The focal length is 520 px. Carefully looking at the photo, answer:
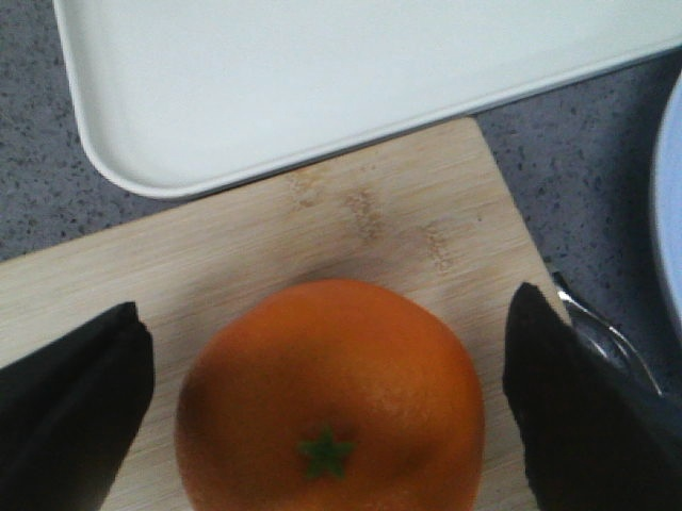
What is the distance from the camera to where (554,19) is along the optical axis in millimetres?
220

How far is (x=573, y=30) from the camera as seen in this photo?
0.218m

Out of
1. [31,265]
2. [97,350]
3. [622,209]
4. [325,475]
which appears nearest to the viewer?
[97,350]

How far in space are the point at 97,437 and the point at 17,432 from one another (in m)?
0.016

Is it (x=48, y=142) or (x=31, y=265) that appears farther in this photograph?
(x=48, y=142)

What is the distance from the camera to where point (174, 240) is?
18.0 centimetres

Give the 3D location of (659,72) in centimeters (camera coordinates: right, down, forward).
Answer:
(12.8, -6.4, 21.3)

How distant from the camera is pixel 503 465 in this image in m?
0.161

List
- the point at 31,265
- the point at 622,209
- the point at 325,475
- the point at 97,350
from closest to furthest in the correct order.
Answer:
the point at 97,350
the point at 325,475
the point at 31,265
the point at 622,209

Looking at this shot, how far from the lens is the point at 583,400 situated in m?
0.079

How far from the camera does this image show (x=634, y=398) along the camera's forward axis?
0.235 ft

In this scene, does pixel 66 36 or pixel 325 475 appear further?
pixel 66 36

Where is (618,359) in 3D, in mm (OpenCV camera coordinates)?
(94, 43, 179)

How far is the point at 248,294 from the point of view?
6.90 inches

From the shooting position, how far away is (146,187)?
188 mm

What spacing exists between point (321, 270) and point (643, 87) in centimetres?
15.0

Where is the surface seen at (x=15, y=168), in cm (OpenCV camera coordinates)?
(-12.7, -2.5, 20.5)

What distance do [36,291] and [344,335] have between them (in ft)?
0.381

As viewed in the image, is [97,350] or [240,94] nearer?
[97,350]

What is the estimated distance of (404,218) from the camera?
0.183 metres

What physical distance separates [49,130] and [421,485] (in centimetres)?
19.1

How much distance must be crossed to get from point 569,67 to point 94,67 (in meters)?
0.189

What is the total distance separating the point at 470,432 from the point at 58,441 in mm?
84
